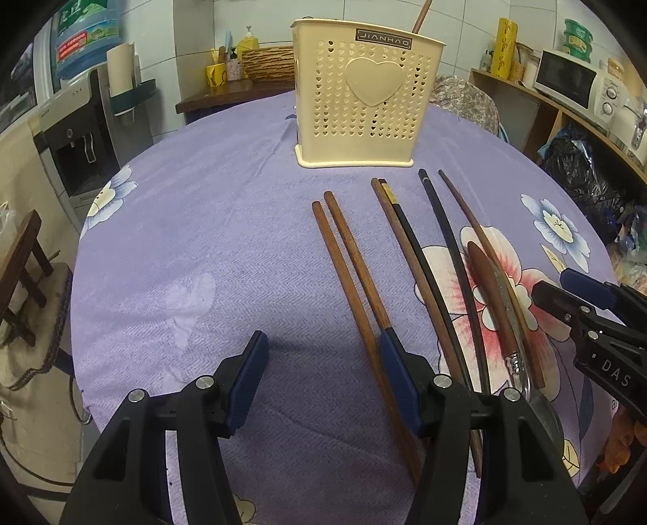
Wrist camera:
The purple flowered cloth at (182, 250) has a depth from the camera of 163 mm.
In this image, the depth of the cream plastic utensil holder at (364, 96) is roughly 184 mm.
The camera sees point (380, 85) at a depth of 176 mm.
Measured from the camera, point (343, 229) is 175 mm away.
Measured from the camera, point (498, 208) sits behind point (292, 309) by 84 mm.
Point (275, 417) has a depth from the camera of 101 mm.
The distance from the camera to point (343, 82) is 171 mm.
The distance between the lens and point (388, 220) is 192 mm.
